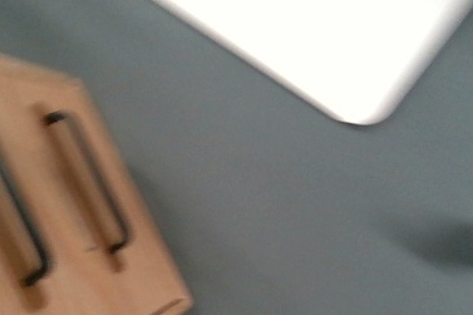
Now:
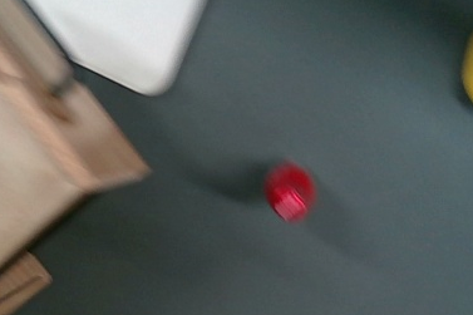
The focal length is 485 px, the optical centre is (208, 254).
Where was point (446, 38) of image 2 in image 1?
out of view
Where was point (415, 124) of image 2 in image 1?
out of view
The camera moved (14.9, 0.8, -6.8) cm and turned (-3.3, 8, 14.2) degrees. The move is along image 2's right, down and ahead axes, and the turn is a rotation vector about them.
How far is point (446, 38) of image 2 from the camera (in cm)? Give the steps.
In image 1: out of view, so can't triangulate
Estimated depth ≈ 54.7 cm
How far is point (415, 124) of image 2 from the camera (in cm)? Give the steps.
In image 1: out of view, so can't triangulate
Estimated depth ≈ 57.8 cm
